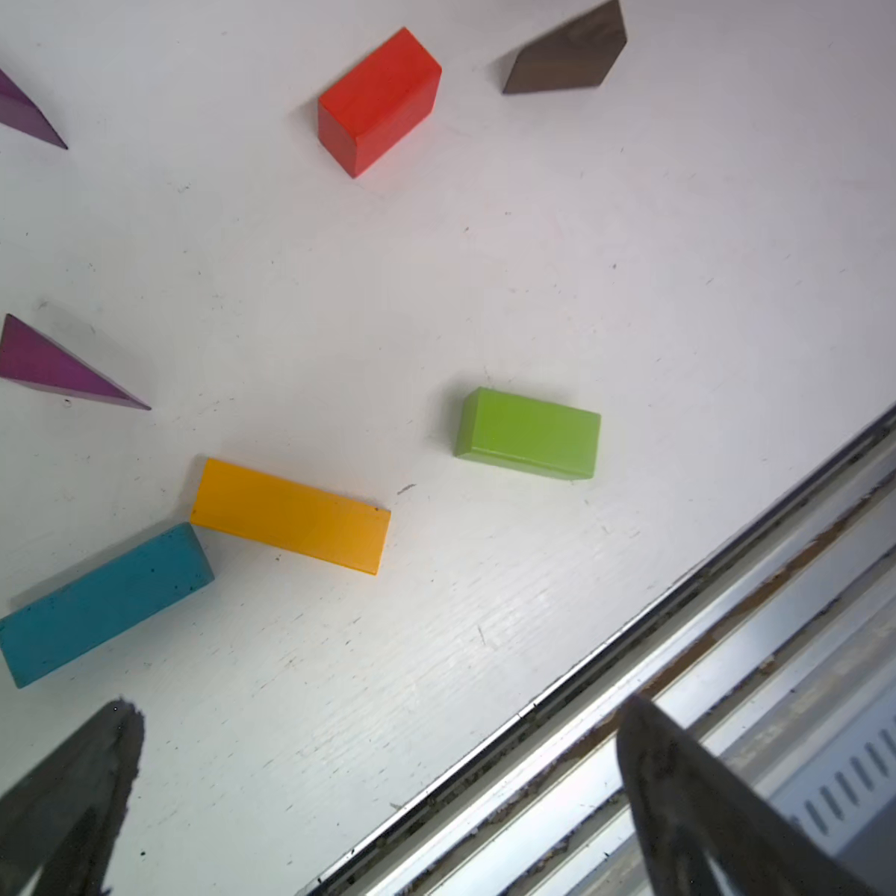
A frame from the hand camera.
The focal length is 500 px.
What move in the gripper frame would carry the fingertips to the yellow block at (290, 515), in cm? left 4.2 cm, down 4.7 cm, forward 13.2 cm
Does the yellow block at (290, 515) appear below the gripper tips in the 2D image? no
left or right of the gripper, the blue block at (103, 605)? left
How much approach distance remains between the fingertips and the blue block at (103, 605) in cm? ~10.7 cm
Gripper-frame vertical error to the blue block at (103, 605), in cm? down 7.4 cm
